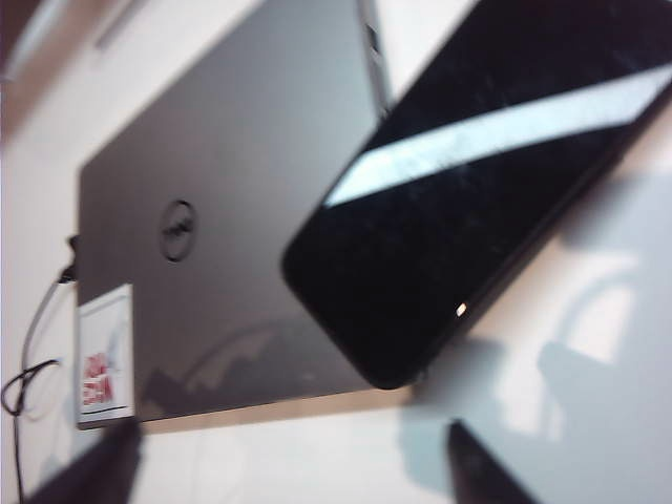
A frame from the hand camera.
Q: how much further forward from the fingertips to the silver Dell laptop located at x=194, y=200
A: Approx. 8.2 inches.
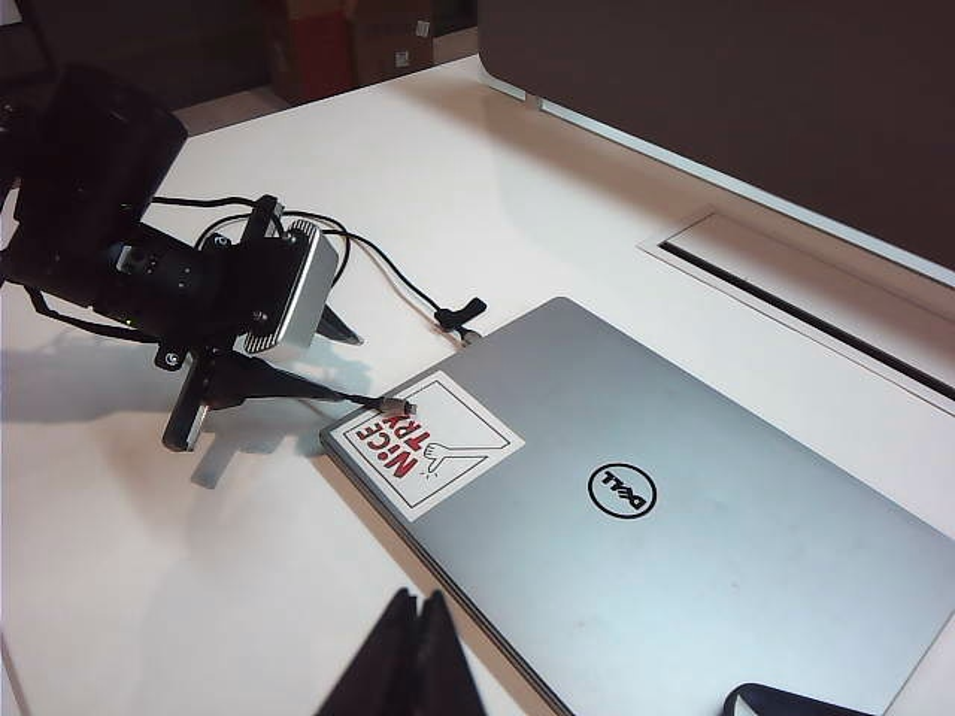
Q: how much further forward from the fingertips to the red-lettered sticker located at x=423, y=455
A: Approx. 10.4 inches.
